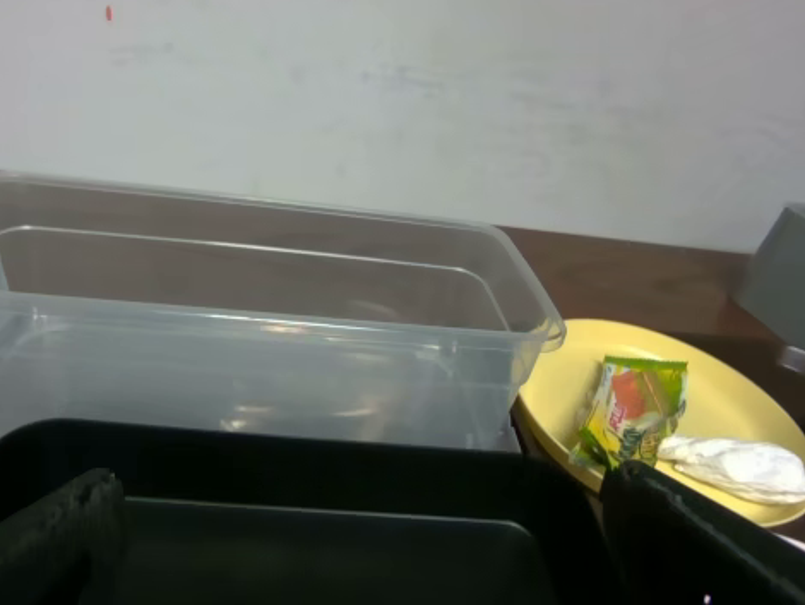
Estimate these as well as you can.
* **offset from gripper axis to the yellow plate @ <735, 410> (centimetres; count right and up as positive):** (26, -16)
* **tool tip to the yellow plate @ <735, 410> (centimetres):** 38
